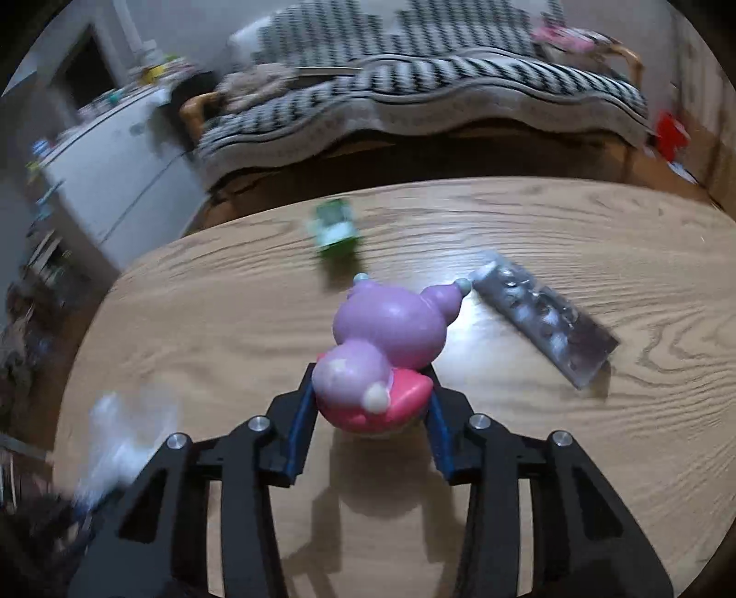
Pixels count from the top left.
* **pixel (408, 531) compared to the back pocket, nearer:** Not in this picture.
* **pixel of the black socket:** Black socket not visible.
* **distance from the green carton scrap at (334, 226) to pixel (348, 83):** 72.3 cm.
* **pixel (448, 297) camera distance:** 11.9 cm.
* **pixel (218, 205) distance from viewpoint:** 137.6 cm.
